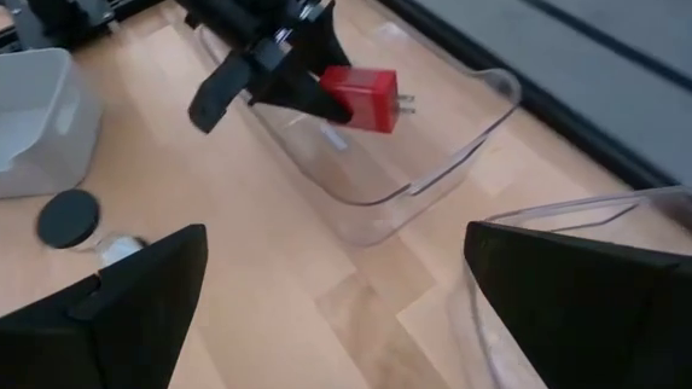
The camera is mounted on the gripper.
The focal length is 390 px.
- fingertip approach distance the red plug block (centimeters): 19.6
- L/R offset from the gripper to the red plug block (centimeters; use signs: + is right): 3.2
